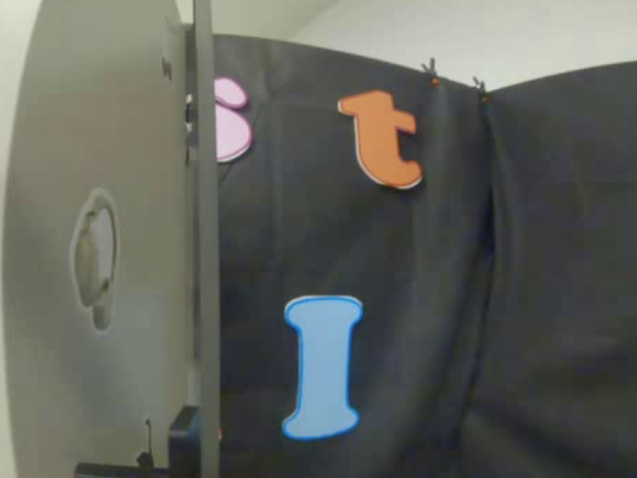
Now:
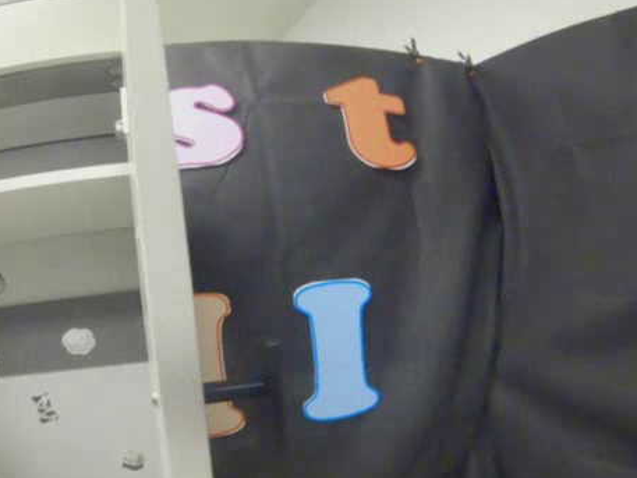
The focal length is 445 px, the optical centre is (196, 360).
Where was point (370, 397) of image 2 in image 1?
[349, 419]
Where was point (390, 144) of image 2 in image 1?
[398, 162]
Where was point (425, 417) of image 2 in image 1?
[400, 441]
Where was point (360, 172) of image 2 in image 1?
[364, 187]
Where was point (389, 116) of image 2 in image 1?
[400, 133]
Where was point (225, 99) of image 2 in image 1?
[237, 95]
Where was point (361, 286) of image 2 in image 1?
[353, 305]
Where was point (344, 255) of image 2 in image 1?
[340, 272]
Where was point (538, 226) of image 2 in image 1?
[533, 260]
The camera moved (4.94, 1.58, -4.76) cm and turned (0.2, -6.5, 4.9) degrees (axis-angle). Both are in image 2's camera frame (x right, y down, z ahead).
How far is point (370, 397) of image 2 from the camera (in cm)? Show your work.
Same point in image 1: (349, 419)
Lens distortion: too large to triangulate
Estimated depth ~ 79.2 cm
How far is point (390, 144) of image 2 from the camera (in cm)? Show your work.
Same point in image 1: (398, 162)
Lens distortion: too large to triangulate
Estimated depth ~ 73.8 cm
